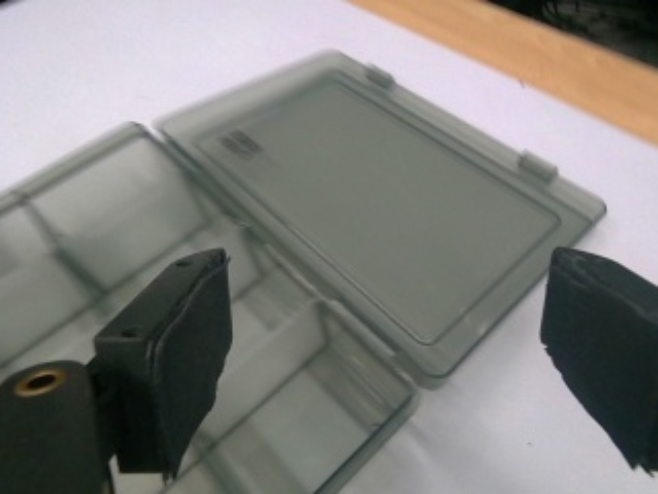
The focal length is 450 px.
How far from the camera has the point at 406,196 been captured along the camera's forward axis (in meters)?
0.242

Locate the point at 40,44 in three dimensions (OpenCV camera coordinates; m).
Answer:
(-0.232, -0.163, 0.367)

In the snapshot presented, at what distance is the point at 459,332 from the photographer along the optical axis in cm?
19.6

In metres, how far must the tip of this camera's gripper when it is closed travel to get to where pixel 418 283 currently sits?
0.105

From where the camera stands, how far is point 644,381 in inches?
2.53

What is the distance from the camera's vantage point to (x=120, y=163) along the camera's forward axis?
23.8cm

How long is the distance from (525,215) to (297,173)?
12.7 centimetres

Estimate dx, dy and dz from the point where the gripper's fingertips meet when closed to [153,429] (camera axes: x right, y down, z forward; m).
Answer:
(-0.039, 0.020, -0.046)

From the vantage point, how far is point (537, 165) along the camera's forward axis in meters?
0.237

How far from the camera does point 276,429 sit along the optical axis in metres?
0.179

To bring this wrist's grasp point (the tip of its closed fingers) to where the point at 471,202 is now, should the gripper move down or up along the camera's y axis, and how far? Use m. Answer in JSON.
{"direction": "up", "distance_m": 0.030}

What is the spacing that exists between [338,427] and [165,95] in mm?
252

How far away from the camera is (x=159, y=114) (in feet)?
0.993

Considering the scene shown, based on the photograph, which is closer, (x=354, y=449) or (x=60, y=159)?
(x=354, y=449)

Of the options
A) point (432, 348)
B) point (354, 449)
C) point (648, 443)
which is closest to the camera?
point (648, 443)

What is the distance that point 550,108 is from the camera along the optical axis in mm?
271

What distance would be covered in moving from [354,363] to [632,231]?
0.505 feet

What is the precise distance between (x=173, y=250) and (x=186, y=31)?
0.213 meters

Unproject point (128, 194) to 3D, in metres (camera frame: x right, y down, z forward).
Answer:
(-0.112, -0.029, 0.254)

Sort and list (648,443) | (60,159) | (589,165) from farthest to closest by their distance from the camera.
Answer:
(60,159) > (589,165) > (648,443)

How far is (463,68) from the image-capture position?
0.300 m

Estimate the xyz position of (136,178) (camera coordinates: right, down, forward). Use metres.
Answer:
(-0.106, -0.038, 0.250)

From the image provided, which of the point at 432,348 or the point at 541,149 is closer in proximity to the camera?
the point at 432,348

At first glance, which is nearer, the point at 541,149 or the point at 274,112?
the point at 541,149

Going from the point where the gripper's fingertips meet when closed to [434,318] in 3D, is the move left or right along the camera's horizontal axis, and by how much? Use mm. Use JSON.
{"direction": "right", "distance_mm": 35}

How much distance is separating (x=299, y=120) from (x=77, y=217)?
13.9 cm
